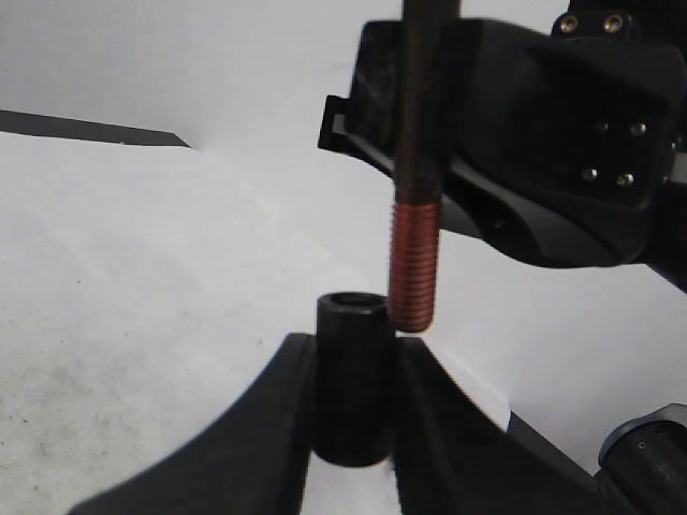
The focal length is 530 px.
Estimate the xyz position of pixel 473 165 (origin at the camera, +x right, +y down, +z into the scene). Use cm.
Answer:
(2.4, -1.3, 9.8)

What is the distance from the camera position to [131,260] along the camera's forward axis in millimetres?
489

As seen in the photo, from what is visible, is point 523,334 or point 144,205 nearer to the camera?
point 144,205

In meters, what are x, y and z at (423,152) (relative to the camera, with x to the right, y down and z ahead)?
(0.014, -0.014, 0.093)

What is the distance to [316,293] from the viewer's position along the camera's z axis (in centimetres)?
64.8

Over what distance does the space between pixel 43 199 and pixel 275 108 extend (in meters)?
0.38

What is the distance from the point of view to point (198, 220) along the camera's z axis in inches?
25.07

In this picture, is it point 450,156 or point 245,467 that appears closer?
point 245,467

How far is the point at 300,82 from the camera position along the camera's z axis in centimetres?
76.4

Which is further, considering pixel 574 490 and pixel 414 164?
pixel 414 164

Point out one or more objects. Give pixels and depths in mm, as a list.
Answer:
- bolt (413, 259): 99 mm
- short black sleeve (352, 392): 107 mm

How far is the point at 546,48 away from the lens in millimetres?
91

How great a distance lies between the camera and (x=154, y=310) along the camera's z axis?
1.456 ft

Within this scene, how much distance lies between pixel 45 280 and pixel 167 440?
0.16 m

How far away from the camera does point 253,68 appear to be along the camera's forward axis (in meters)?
0.79

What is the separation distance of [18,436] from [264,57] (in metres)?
0.61

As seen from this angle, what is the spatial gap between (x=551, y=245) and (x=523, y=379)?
0.62m

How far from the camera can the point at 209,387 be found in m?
0.40
